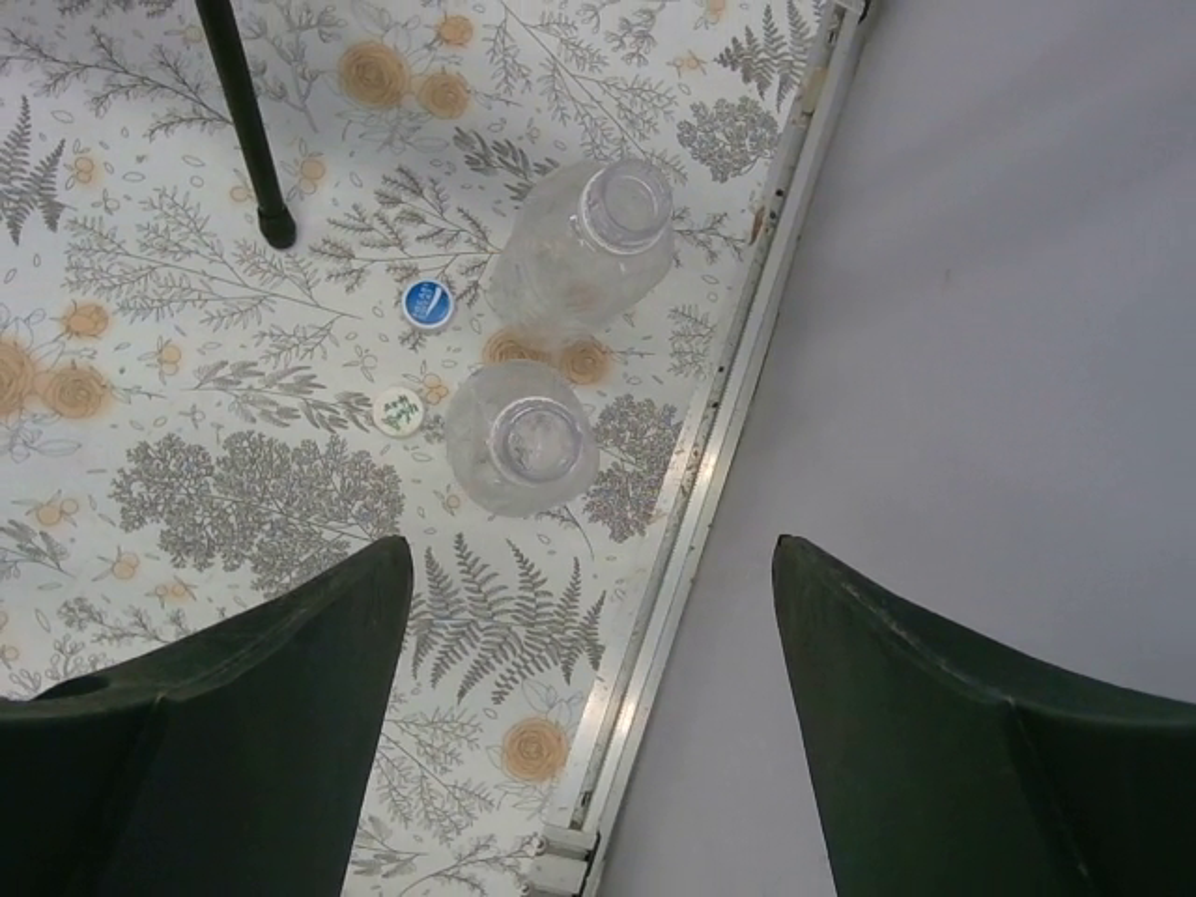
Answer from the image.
Would you mind estimating how wide the blue cap at (430, 303) is?
(A) 29 mm
(B) 15 mm
(A) 29 mm
For this photo, is the blue cap at (430, 303) or the bottle at (587, 251) closer to the camera?
(A) the bottle
(B) the blue cap
(A) the bottle
Not the pixel distance, the real one: how far is the blue cap at (430, 303) from the bottle at (587, 251)?
(A) 372 mm
(B) 180 mm
(C) 770 mm
(D) 87 mm
(B) 180 mm
